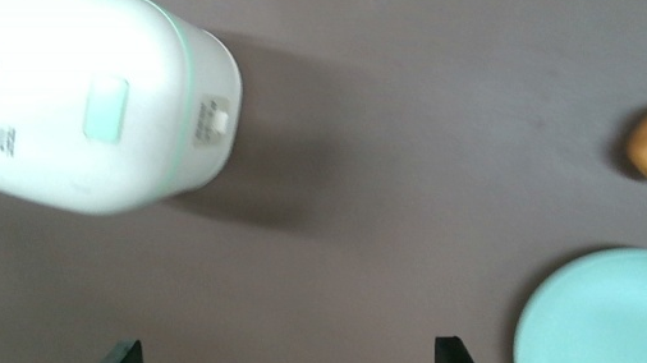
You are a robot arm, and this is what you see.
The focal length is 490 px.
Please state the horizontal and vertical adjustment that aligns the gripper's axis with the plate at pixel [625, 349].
Right 28.2 cm, down 15.0 cm.
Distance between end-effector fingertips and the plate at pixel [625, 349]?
Roughly 42.0 cm.
